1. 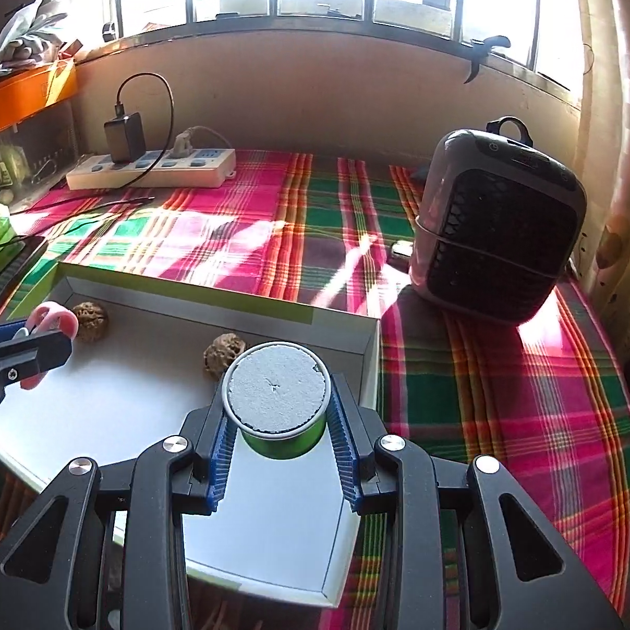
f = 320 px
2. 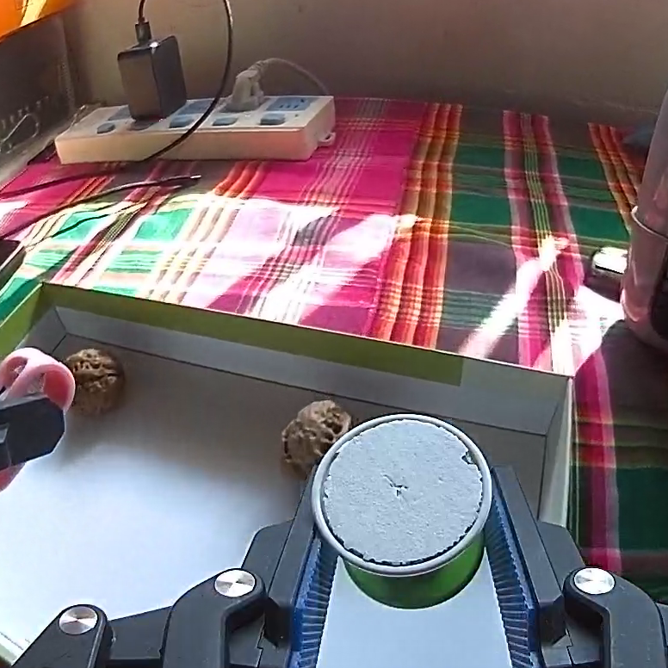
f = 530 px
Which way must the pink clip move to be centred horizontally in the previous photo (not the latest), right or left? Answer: Right
